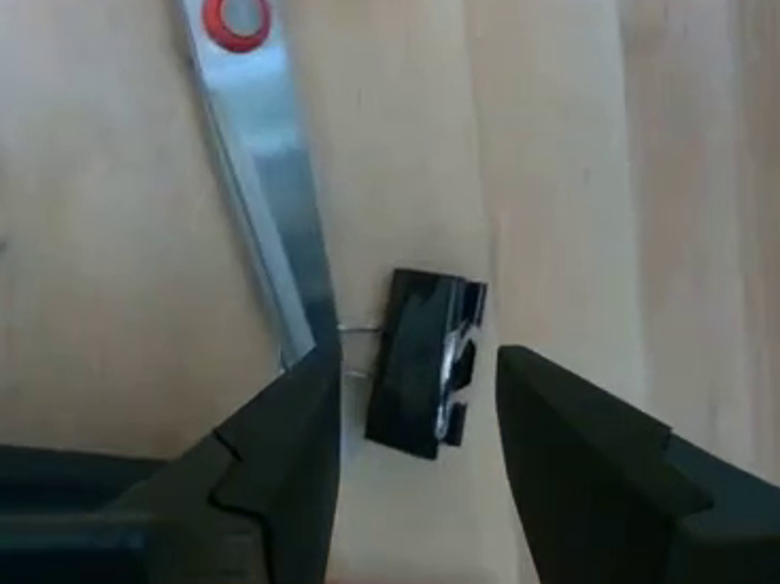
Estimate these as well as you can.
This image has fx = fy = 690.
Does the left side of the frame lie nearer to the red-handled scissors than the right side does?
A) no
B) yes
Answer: B) yes
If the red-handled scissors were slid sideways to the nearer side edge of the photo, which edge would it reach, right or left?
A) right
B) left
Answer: B) left
